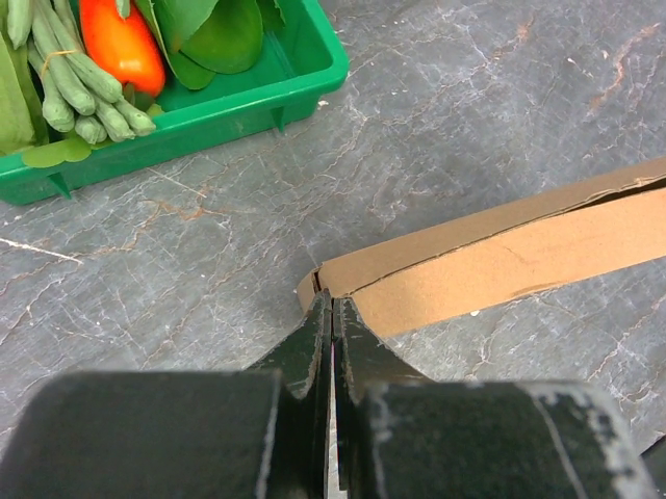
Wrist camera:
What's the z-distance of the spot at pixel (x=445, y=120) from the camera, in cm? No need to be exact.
35 cm.
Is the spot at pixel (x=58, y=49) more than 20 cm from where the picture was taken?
Yes.
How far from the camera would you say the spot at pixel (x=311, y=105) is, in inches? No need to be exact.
12 in.
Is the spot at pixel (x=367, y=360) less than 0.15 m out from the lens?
Yes.
